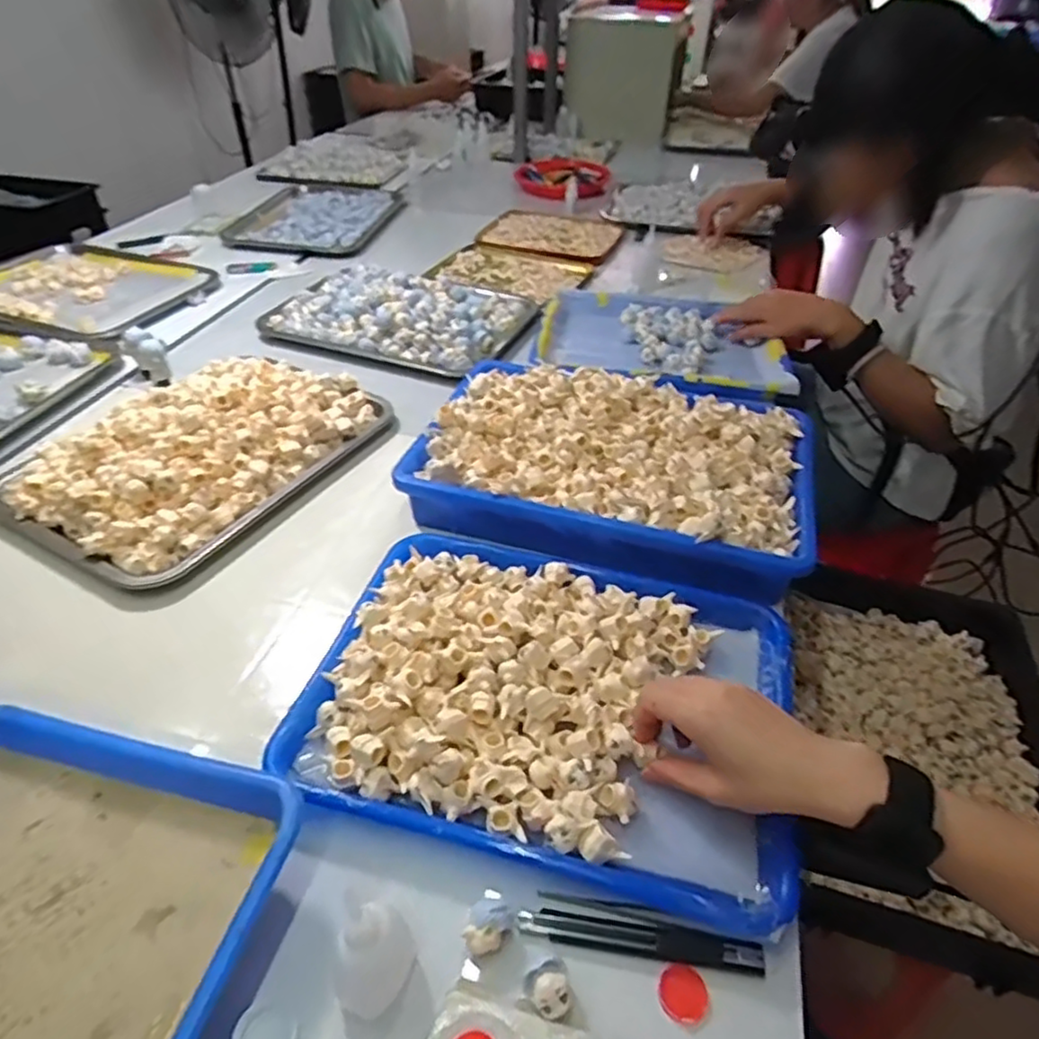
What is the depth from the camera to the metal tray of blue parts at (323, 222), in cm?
129.6
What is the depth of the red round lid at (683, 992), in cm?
34.9
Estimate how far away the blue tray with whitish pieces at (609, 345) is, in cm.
90.2
